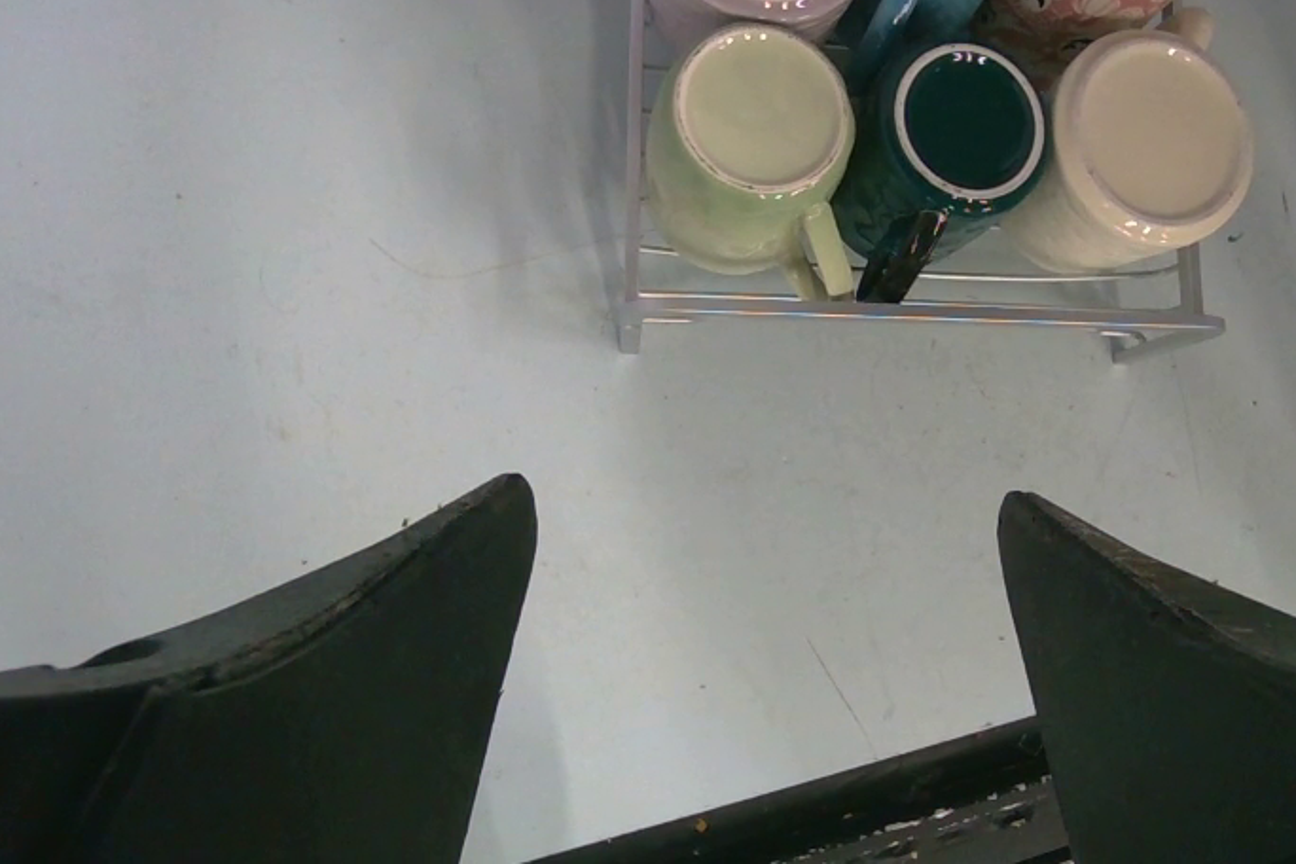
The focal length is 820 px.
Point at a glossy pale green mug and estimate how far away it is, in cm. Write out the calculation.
Position in the image: (751, 126)
Edges: (748, 271), (751, 24)
Span in the image = √((751 − 748)² + (271 − 24)²) = 247 px
Physical span ≈ 10.5 cm
Distance from the camera = focal length × physical span / span in the image = 820 × 10.5 / 247 = 34.9 cm
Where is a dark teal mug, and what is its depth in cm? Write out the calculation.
Position in the image: (946, 163)
Edges: (869, 97), (978, 233)
Span in the image = √((978 − 869)² + (233 − 97)²) = 174 px
Physical span ≈ 7.6 cm
Distance from the camera = focal length × physical span / span in the image = 820 × 7.6 / 174 = 35.8 cm
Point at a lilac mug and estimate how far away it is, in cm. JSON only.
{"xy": [802, 2], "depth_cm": 33.8}
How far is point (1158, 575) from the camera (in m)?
0.100
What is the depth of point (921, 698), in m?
0.454
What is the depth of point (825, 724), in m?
0.443
